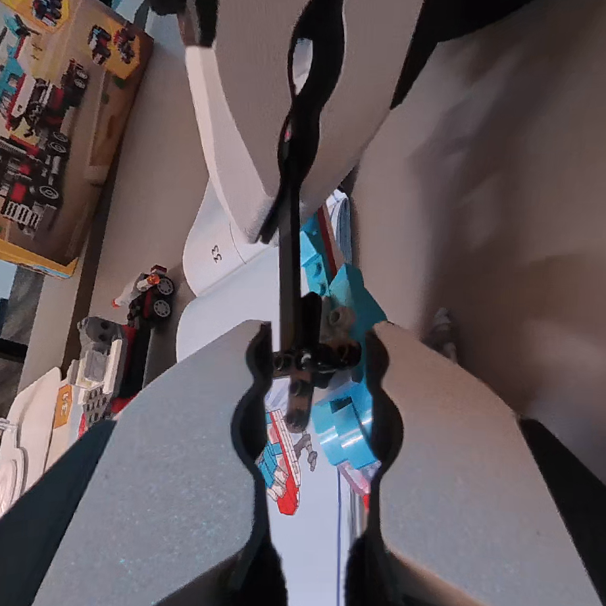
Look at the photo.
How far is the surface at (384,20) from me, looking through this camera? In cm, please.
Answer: 15.9
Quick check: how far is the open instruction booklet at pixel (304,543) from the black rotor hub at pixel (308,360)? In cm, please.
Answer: 9.3
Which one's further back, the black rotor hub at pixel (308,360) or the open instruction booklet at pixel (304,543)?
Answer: open instruction booklet
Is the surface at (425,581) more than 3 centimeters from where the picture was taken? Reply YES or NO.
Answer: YES.
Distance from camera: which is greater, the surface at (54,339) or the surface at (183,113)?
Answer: surface at (54,339)
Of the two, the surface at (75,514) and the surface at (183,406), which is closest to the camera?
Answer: surface at (75,514)
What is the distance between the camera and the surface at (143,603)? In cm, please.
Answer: 6.1
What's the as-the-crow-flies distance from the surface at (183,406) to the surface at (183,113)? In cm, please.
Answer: 41.1
